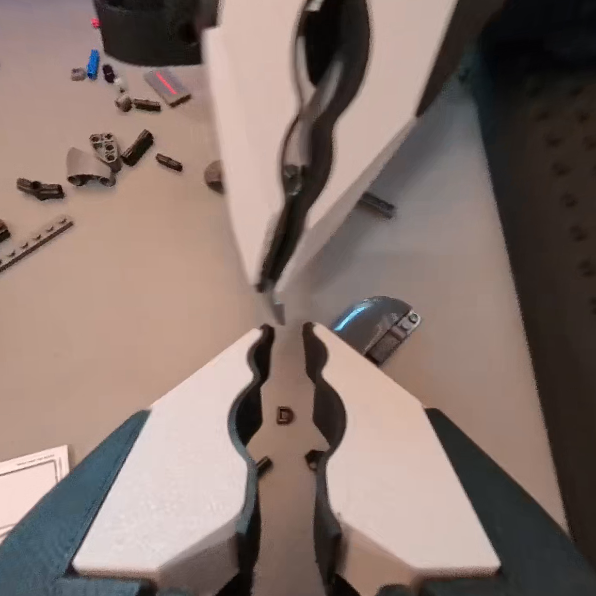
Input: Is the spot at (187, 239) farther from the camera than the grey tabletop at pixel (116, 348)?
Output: yes
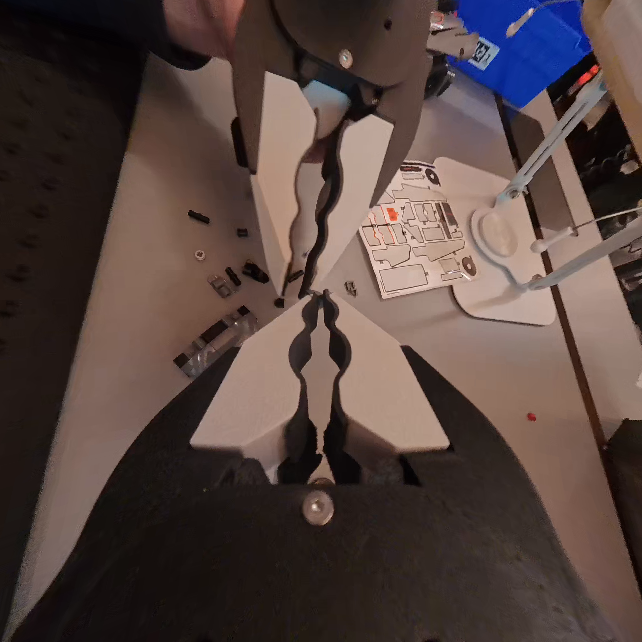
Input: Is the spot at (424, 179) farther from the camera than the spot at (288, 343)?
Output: yes
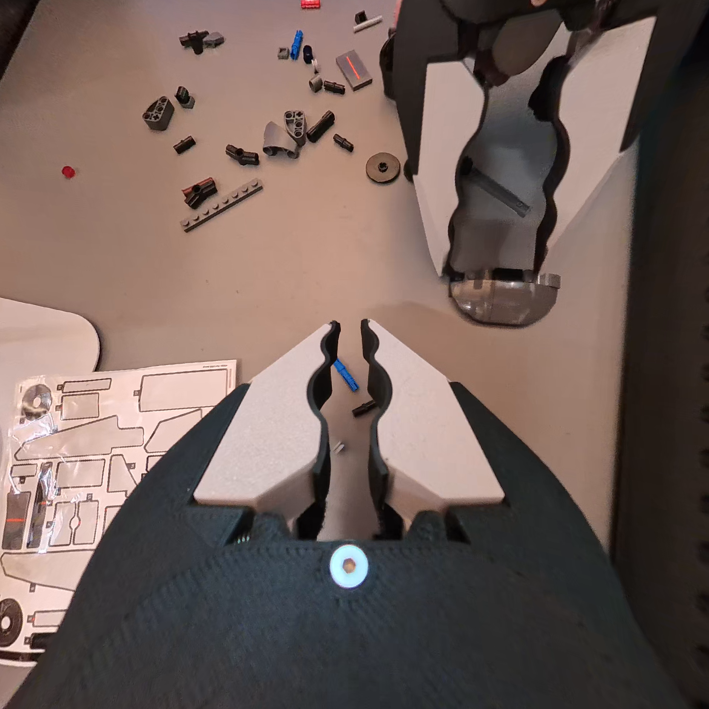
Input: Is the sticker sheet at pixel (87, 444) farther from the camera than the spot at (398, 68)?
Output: yes
